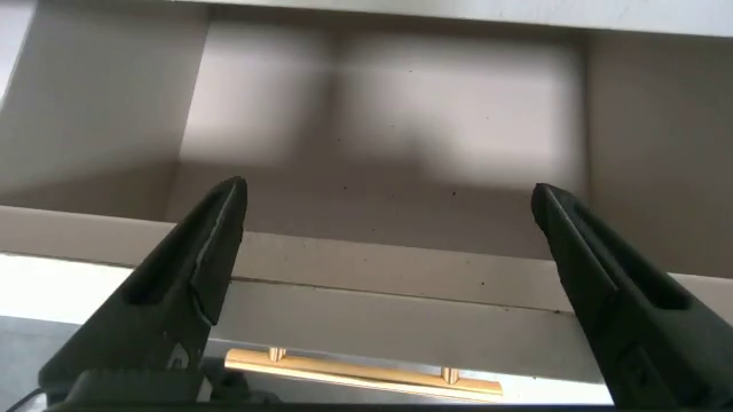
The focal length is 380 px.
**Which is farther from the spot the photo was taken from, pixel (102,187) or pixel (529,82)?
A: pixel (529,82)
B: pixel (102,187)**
A

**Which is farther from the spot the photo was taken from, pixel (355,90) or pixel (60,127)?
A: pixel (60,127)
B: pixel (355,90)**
B

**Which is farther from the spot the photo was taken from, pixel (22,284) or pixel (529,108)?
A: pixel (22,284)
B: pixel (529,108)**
B

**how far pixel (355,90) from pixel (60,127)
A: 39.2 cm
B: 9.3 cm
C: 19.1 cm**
C

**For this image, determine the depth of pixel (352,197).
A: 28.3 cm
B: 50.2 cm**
A

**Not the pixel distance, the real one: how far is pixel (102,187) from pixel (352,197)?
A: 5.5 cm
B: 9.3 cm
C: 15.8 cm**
C

